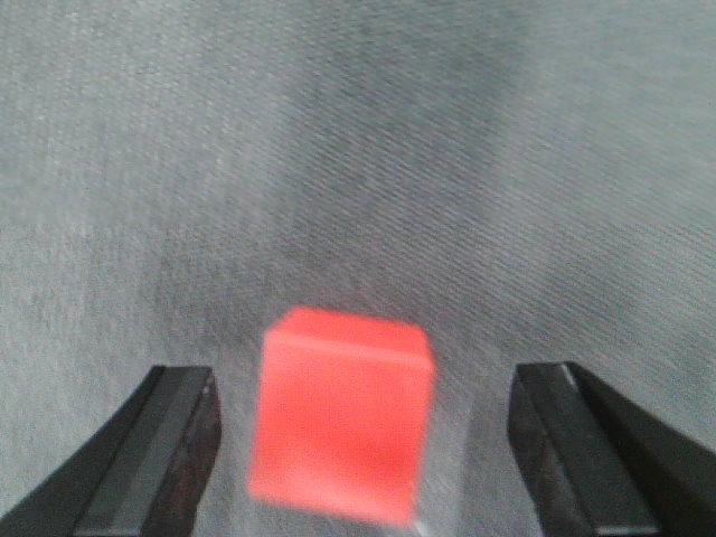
| the magnetic block - width (centimetres) | 3.3 |
